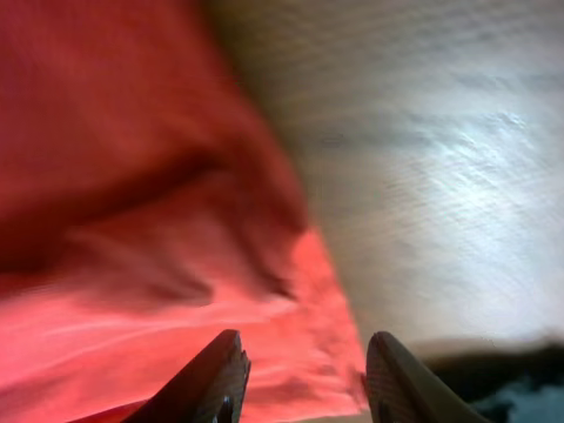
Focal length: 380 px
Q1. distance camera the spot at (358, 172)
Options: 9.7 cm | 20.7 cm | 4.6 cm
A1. 9.7 cm

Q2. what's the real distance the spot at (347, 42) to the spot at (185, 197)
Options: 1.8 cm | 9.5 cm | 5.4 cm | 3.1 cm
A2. 5.4 cm

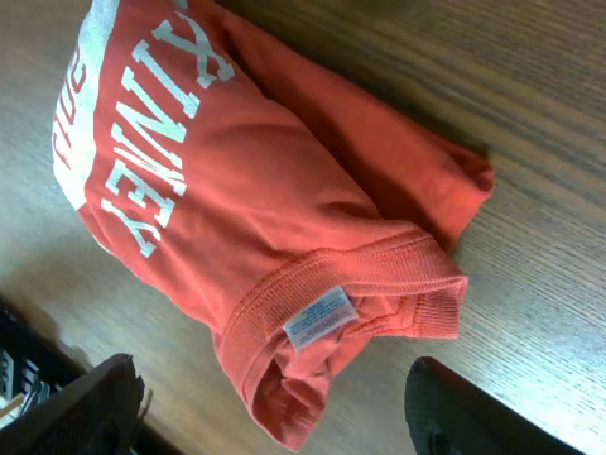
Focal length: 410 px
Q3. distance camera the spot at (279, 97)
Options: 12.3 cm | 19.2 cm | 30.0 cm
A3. 19.2 cm

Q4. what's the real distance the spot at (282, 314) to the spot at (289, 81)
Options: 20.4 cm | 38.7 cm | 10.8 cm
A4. 10.8 cm

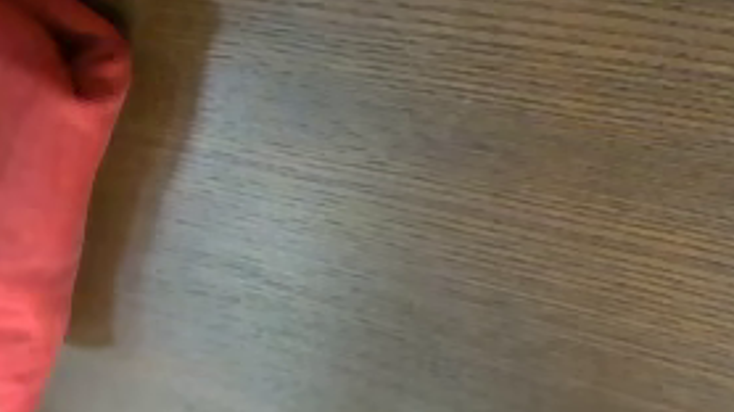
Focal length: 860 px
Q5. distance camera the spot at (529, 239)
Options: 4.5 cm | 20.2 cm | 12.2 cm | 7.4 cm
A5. 20.2 cm

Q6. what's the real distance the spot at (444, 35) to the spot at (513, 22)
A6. 1.7 cm

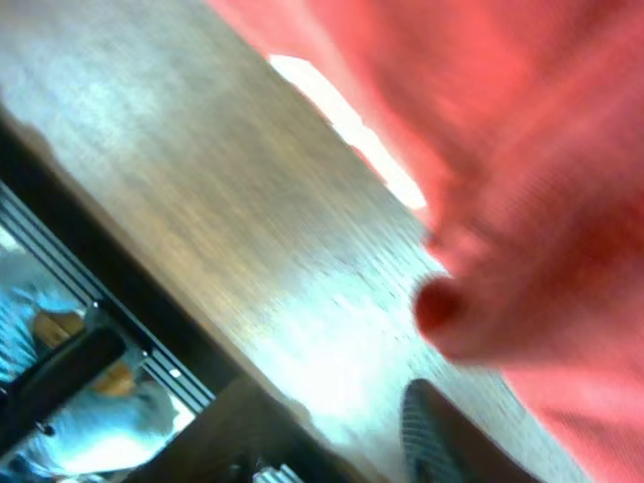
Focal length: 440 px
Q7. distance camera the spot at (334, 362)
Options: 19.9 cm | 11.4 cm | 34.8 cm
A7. 19.9 cm

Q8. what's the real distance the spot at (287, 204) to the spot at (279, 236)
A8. 1.7 cm

